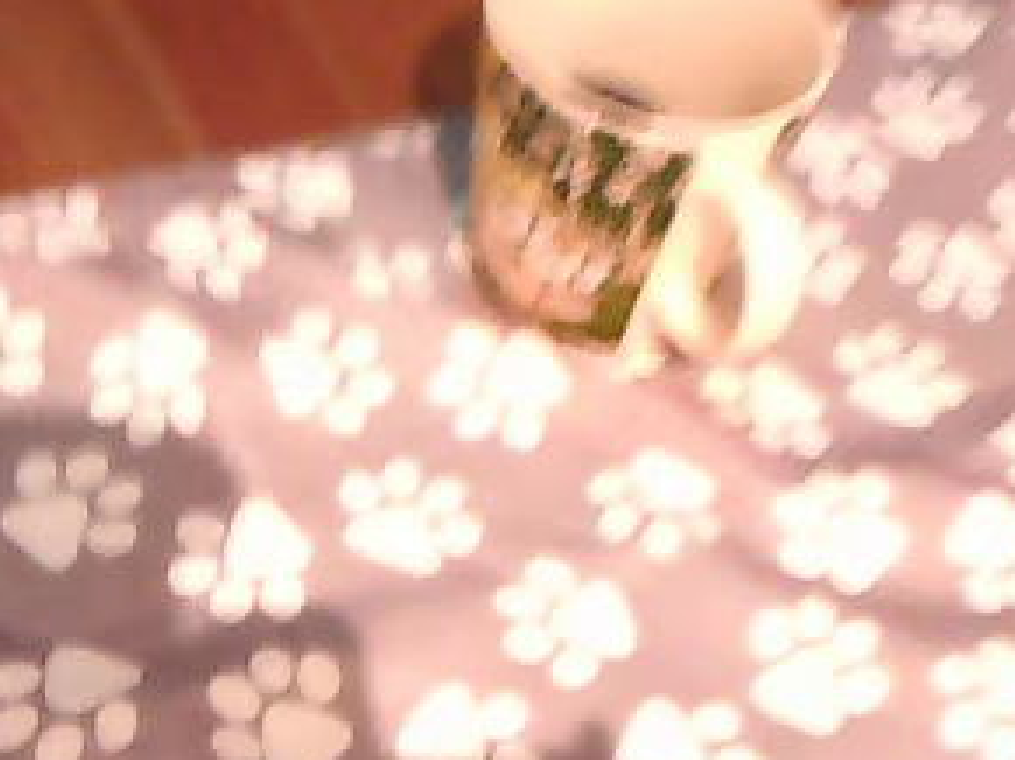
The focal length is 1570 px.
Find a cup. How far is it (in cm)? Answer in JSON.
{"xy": [663, 40], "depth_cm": 40.9}
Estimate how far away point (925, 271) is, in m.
0.441
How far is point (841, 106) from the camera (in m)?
0.477
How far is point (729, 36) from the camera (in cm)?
39.8
